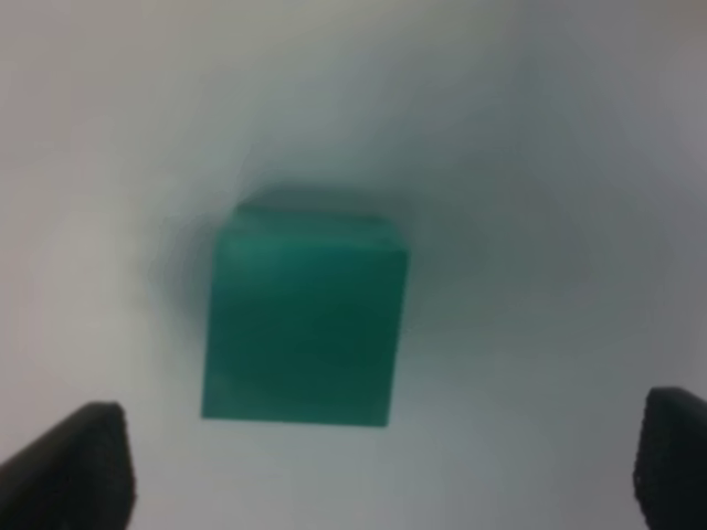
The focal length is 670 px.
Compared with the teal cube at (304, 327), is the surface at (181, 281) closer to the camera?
No.
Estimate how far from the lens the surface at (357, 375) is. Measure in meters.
Approx. 0.132 meters.
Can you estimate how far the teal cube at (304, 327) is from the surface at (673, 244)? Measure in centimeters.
Approx. 9.8 centimeters.
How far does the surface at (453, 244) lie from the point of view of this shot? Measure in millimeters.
Approx. 163 millimeters.
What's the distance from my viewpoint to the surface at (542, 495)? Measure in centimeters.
Approx. 17.7 centimeters.
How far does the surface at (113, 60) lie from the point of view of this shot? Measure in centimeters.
Approx. 14.9 centimeters.
